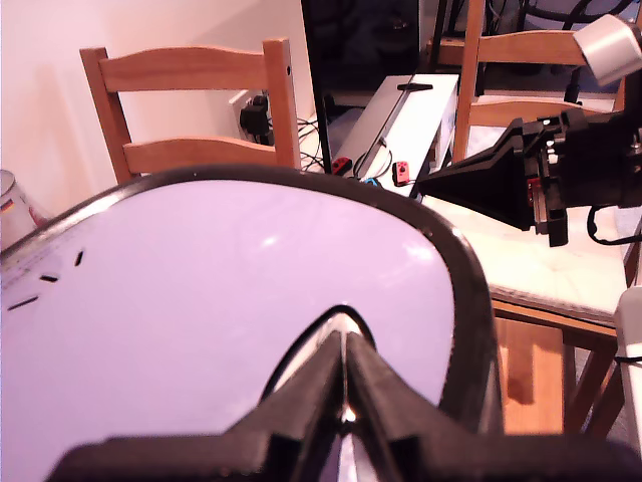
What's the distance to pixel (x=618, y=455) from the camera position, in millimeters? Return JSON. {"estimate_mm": 53}
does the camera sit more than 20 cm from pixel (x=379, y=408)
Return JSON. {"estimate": false}
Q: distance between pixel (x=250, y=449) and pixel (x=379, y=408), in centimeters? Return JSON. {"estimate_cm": 3.7}
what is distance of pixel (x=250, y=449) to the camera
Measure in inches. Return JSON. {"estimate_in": 2.2}
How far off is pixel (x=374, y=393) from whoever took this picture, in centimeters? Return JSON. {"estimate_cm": 9.3}
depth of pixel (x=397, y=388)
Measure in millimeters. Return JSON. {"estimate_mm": 95}
